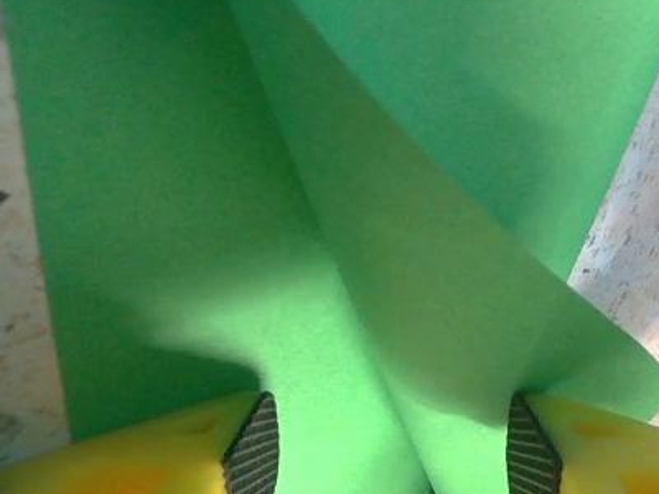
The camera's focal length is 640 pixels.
Input: Okay, the spot at pixel (208, 338) versus the spot at pixel (541, 168): which one's closer to the camera?
Output: The spot at pixel (208, 338).
Input: Give an estimate of the distance between the spot at pixel (475, 400) and the spot at pixel (208, 338).
Output: About 4.9 cm.
Input: Tell me how far into the scene the spot at pixel (167, 213) sits, measured from the camera.
Output: About 6.8 cm.
Input: Can you tell me which is farther away, the spot at pixel (463, 475) or the spot at pixel (475, 400)?
Output: The spot at pixel (463, 475).
Input: Could you estimate how far the spot at pixel (218, 274) is from the camera?
Output: About 7.7 cm.
